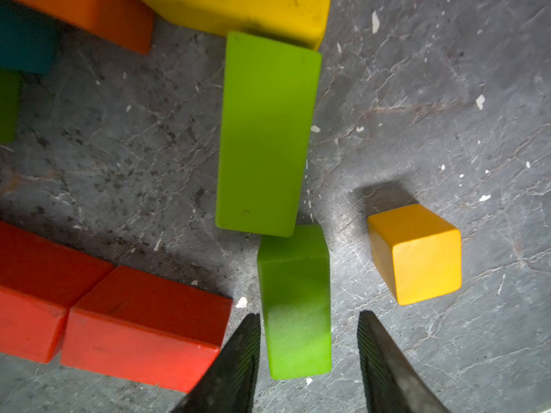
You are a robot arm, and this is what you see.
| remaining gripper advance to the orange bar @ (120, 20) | 3.0 centimeters |
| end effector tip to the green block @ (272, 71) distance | 9.1 centimeters |
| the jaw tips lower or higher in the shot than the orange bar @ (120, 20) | lower |
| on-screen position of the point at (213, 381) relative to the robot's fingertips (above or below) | below |
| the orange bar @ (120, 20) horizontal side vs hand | left |
